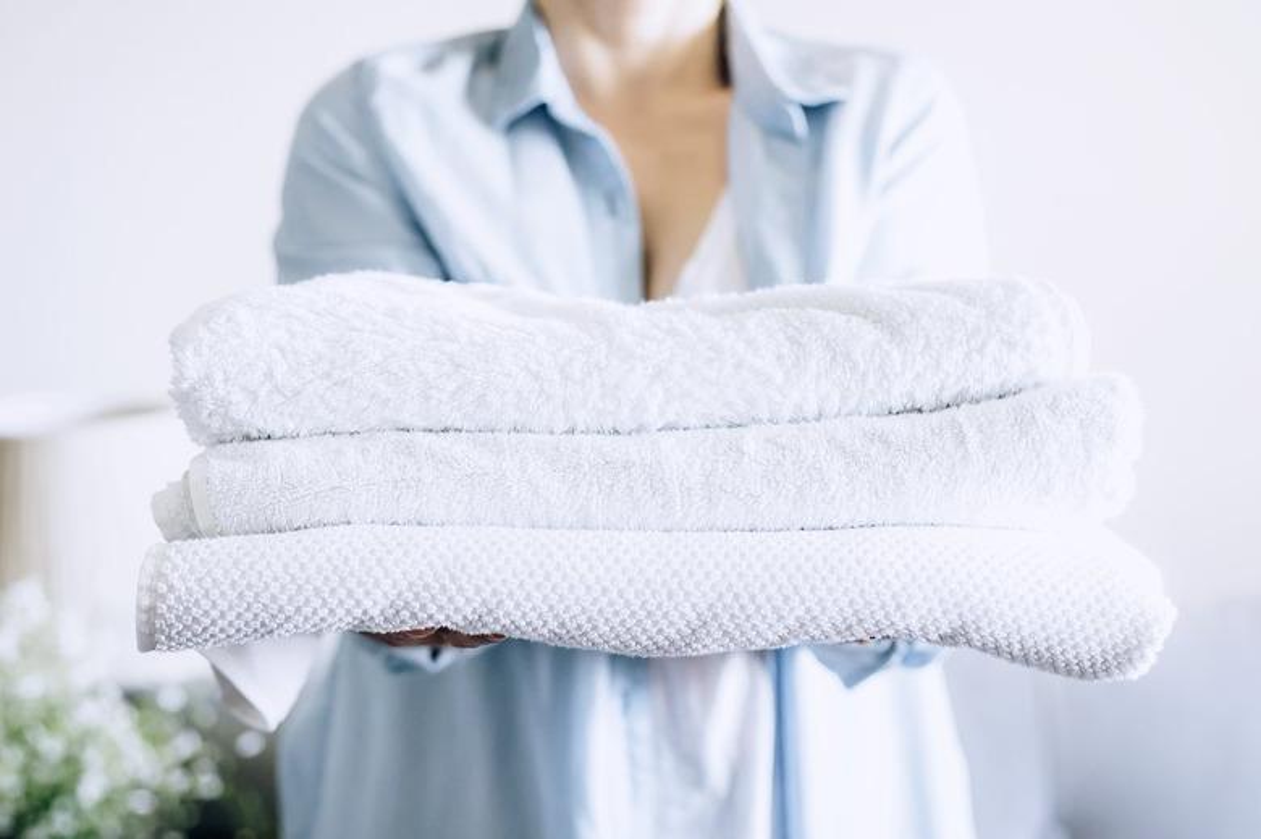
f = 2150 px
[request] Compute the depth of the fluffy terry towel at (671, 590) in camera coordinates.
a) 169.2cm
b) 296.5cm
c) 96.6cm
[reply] c)
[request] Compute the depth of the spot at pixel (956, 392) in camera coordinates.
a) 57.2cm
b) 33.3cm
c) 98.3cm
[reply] c)
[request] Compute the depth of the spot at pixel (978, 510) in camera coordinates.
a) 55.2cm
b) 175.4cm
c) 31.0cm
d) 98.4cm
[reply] d)
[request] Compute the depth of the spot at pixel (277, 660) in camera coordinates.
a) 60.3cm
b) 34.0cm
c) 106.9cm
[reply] c)
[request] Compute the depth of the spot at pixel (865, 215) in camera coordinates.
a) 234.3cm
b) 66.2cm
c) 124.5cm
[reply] c)
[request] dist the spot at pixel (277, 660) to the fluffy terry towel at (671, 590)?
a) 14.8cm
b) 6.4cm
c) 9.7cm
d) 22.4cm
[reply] d)
